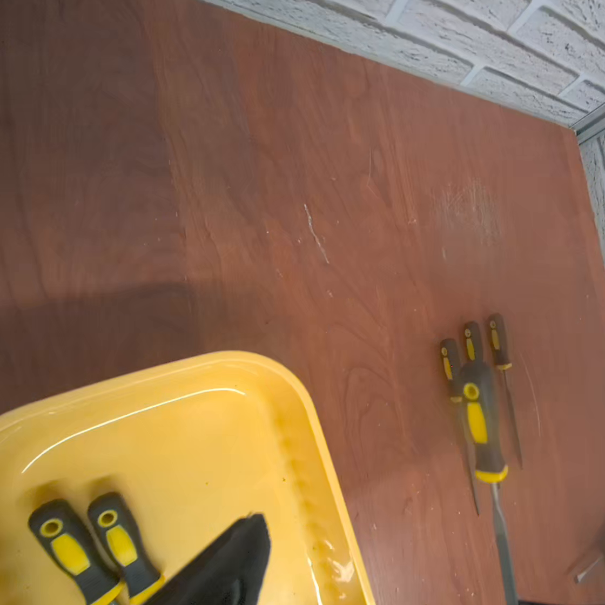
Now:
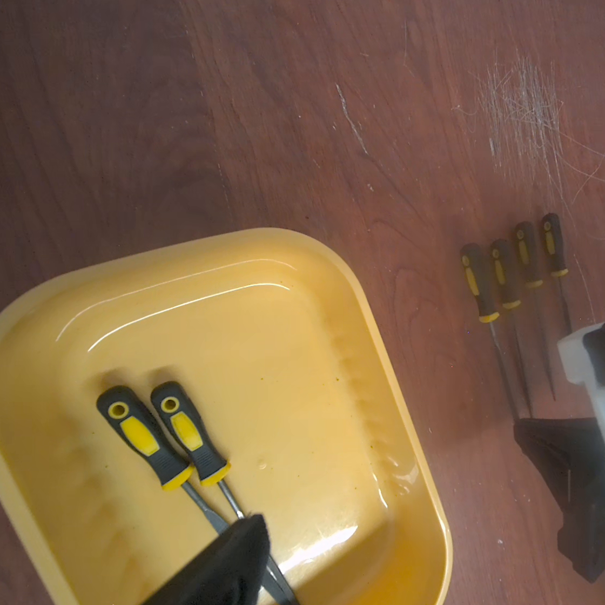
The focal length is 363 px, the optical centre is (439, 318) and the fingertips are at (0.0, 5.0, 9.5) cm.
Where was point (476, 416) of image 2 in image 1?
[421, 509]
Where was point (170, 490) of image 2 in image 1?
out of view
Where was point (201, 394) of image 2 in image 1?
[141, 504]
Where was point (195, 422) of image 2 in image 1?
[132, 535]
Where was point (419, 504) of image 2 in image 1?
out of view
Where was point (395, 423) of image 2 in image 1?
[335, 526]
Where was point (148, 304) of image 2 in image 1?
[100, 415]
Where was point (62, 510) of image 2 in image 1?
out of view
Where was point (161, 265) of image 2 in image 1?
[120, 388]
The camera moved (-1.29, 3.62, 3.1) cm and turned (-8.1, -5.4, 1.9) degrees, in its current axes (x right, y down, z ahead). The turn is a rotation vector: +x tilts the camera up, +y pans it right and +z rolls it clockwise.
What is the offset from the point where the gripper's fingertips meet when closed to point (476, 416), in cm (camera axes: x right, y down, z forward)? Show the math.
Match in image 1: (421, 509)
Lens distortion: small, but non-square pixels can throw off triangulation
Depth: about 33.1 cm
Right of the camera: about 3.3 cm
Down from the camera: about 8.3 cm
From the fingertips = (right, down, depth) - fingertips = (3.3, 8.3, 33.1) - (0.0, 5.0, 9.5) = (3.3, 3.3, 23.6) cm
Between the fingers? no
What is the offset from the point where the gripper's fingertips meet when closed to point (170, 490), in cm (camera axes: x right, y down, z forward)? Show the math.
Match in image 1: out of view, so can't triangulate
Depth: about 20.8 cm
Right of the camera: about -15.5 cm
Down from the camera: about 9.3 cm
From the fingertips = (right, down, depth) - fingertips = (-15.5, 9.3, 20.8) - (0.0, 5.0, 9.5) = (-15.5, 4.3, 11.3) cm
Between the fingers? no
